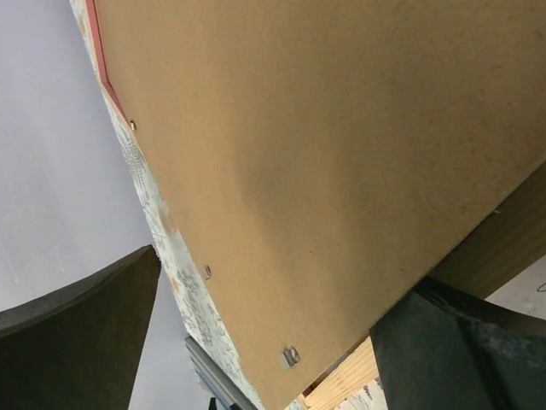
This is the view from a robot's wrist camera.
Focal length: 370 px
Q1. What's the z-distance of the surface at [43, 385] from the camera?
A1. 7.0cm

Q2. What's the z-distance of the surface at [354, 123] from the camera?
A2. 12.0cm

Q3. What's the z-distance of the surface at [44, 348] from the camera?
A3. 7.0cm

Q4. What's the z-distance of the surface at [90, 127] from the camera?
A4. 59.4cm

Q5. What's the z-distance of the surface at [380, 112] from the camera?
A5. 11.1cm

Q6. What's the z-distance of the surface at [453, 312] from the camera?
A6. 8.1cm

